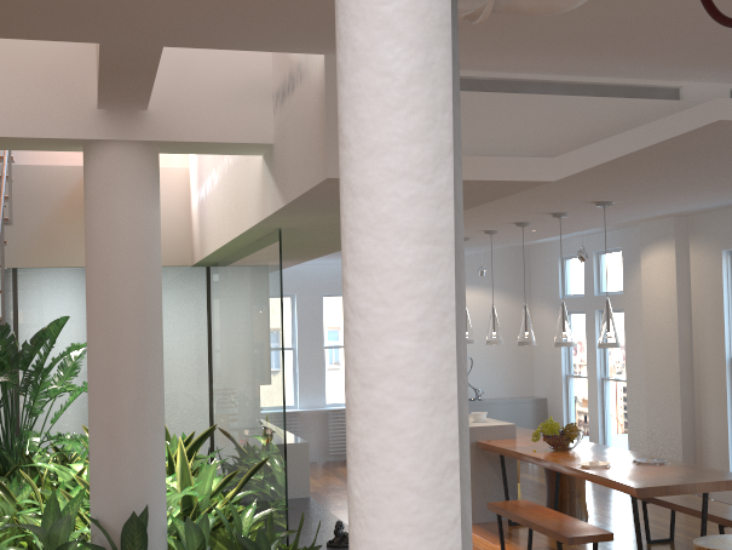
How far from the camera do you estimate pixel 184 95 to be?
15.9 ft

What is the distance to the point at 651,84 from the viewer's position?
4318 millimetres

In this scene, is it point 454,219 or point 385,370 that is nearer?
point 385,370

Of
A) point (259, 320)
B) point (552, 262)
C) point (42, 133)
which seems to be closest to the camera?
point (42, 133)

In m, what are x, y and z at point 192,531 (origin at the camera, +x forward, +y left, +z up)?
(4.92, 0.78, -1.16)

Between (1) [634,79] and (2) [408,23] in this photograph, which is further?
(1) [634,79]

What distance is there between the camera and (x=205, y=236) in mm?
7941

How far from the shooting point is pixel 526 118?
4.17 m

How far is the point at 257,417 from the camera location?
660 centimetres

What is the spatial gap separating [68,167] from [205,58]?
4341 mm

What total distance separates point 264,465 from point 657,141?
128 inches

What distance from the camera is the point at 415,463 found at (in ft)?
2.82

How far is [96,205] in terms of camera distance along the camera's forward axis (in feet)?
15.7

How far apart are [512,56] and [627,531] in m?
5.71

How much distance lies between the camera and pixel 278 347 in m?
5.78

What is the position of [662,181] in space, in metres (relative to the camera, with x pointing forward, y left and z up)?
(6.14, -1.72, 0.55)

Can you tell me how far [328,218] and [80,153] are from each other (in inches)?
170

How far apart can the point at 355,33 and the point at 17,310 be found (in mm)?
8403

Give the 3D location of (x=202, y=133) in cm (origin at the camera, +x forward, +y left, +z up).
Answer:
(486, 72, 63)

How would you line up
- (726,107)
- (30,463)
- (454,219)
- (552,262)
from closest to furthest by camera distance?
(454,219) < (726,107) < (30,463) < (552,262)

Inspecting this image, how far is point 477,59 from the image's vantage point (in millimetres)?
3955

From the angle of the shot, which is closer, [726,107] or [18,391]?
[726,107]

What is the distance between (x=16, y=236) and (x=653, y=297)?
6.02 metres
